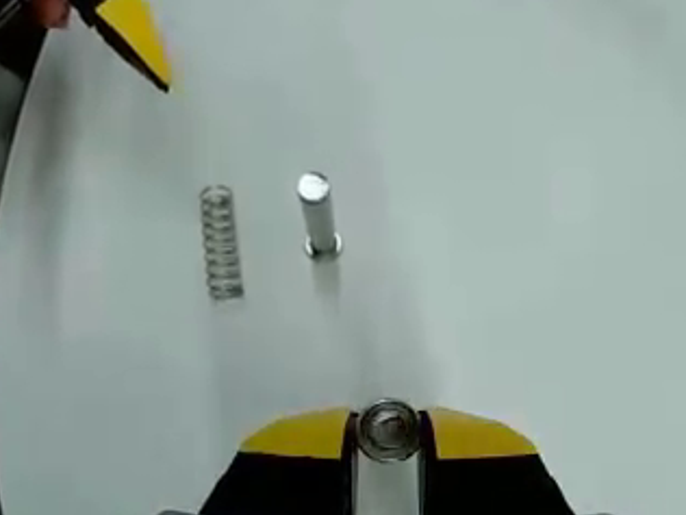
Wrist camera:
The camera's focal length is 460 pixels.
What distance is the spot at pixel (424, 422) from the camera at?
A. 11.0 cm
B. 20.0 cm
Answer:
A.
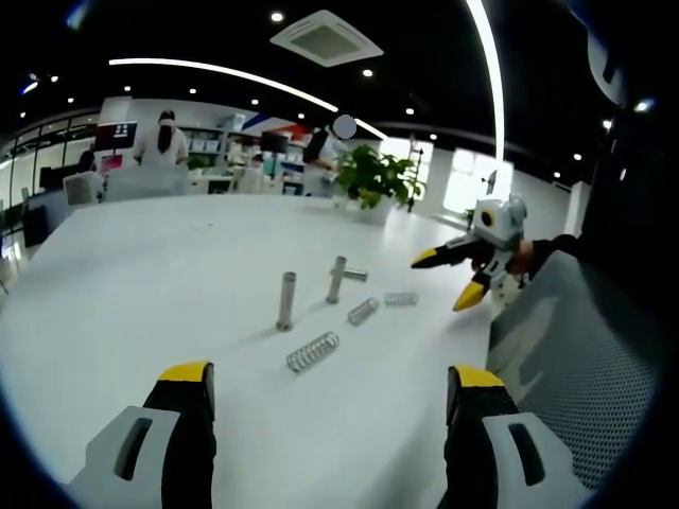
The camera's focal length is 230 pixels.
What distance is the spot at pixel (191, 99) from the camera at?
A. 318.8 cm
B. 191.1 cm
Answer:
A.
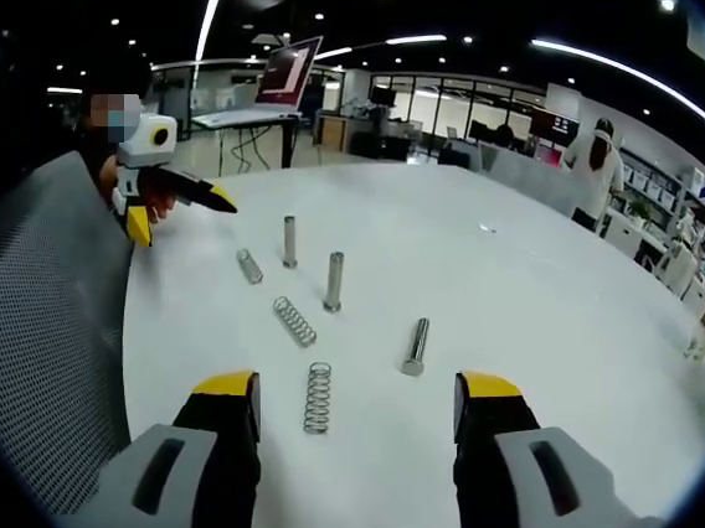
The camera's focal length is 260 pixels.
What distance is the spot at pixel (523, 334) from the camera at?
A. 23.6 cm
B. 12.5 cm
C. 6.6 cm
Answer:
A.
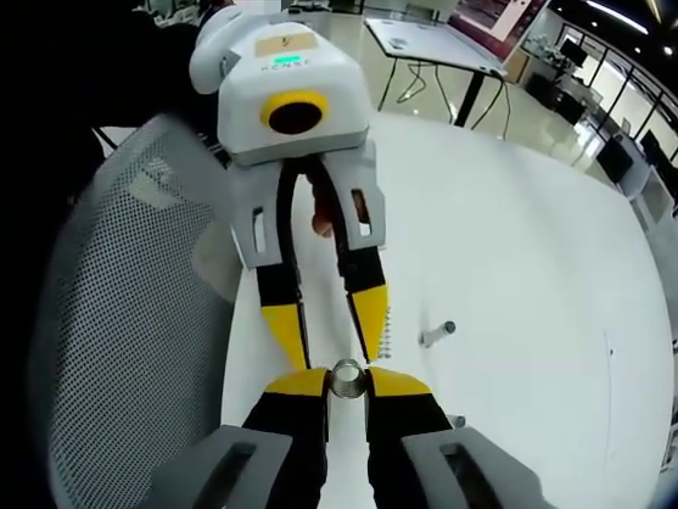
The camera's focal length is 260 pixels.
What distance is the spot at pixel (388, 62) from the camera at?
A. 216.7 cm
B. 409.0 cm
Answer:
A.
